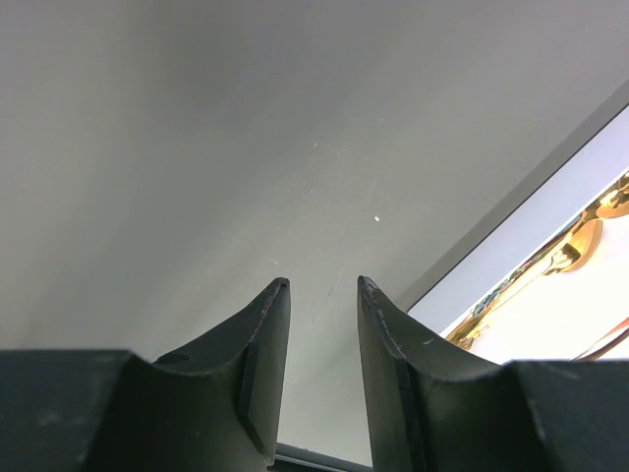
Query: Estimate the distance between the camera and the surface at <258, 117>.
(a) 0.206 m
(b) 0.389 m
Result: a
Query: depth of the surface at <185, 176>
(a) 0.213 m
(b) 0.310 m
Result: a
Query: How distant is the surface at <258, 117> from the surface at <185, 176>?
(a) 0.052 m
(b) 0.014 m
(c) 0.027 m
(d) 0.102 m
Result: a
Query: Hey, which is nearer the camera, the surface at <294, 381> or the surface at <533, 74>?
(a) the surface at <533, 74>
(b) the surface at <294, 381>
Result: a
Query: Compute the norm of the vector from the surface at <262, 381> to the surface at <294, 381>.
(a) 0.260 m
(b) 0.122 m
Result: a
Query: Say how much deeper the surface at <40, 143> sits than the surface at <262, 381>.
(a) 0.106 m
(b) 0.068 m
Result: a
